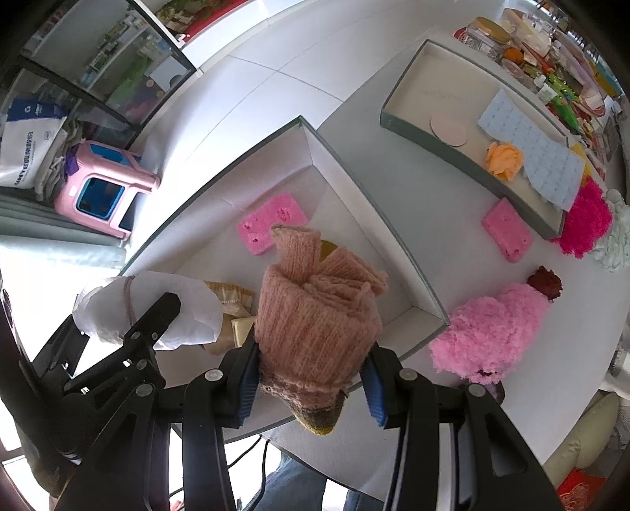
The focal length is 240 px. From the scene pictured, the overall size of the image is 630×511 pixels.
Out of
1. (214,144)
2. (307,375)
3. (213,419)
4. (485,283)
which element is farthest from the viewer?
(214,144)

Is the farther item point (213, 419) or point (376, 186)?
point (376, 186)

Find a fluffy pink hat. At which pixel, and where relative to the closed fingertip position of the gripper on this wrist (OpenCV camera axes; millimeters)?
(488,334), offset (161, 24, 39)

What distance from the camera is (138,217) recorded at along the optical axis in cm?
91.2

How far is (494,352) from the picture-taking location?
16.9cm

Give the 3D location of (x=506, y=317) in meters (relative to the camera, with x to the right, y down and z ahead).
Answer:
(0.182, 0.046, 0.165)

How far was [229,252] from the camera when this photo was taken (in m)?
0.266

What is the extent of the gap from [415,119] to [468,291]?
21.5cm

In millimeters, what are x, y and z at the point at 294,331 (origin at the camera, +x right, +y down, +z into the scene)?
(-5, 23, 86)

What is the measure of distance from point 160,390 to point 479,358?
0.799ft

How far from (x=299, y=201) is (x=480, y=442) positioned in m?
0.253

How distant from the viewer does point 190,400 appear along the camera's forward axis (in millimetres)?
61

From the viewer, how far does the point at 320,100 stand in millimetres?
793

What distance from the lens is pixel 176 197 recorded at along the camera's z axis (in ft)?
2.877

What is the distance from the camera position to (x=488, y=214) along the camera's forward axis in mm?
217

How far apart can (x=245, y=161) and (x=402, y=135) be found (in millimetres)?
188

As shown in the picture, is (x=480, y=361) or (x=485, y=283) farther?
(x=485, y=283)

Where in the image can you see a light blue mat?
(532, 149)

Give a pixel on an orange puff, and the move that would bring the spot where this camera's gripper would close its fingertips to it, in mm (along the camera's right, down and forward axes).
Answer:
(504,159), offset (222, -160, 59)

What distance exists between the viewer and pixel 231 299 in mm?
230

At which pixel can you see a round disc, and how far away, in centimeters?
(449, 128), 22.7 centimeters
